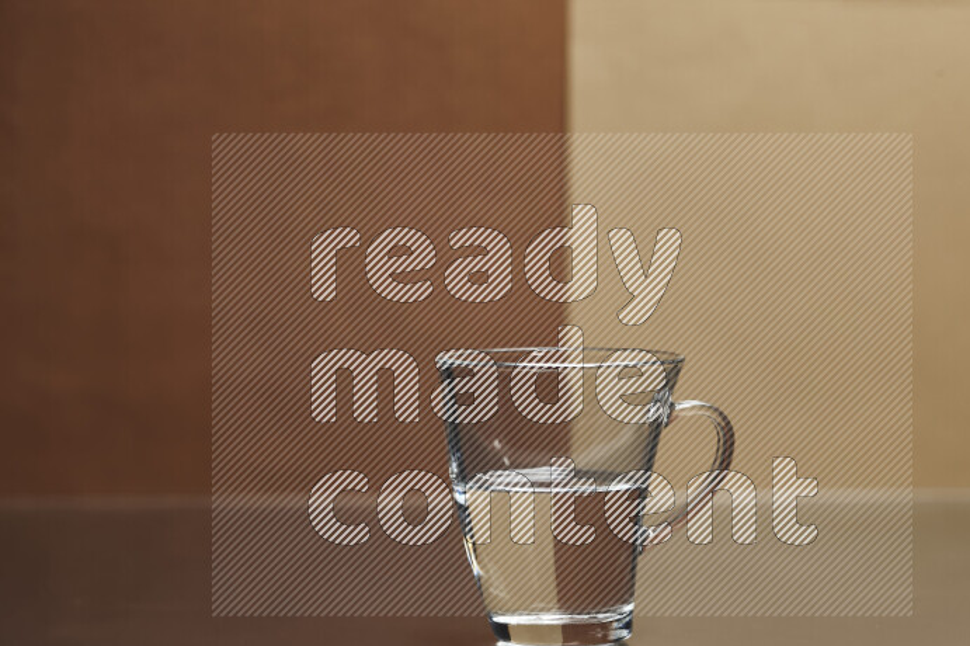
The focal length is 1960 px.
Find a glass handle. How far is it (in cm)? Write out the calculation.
Position in the image: (718, 457)
Opposite edges: (680, 525), (711, 405)
Apparent size = sqrt((711 - 680)^2 + (525 - 405)^2) = 124 px
Real size ≈ 4.3 cm
Distance from the camera = focal length * real size / apparent size = 1960 * 4.3 / 124 = 68.0 cm
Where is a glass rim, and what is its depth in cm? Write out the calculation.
Position in the image: (605, 353)
Opposite edges: (437, 358), (684, 356)
Apparent size = sqrt((684 - 437)^2 + (358 - 356)^2) = 247 px
Real size ≈ 8.7 cm
Distance from the camera = focal length * real size / apparent size = 1960 * 8.7 / 247 = 69.0 cm
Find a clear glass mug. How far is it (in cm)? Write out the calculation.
Position in the image: (560, 482)
Opposite edges: (552, 645), (569, 350)
Apparent size = sqrt((569 - 552)^2 + (645 - 350)^2) = 295 px
Real size ≈ 9.8 cm
Distance from the camera = focal length * real size / apparent size = 1960 * 9.8 / 295 = 65.1 cm
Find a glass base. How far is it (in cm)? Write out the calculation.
Position in the image: (563, 628)
Opposite edges: (492, 631), (630, 627)
Apparent size = sqrt((630 - 492)^2 + (631 - 627)^2) = 138 px
Real size ≈ 4.7 cm
Distance from the camera = focal length * real size / apparent size = 1960 * 4.7 / 138 = 66.8 cm
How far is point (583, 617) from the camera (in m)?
0.653
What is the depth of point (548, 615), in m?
0.652
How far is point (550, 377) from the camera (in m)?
0.644
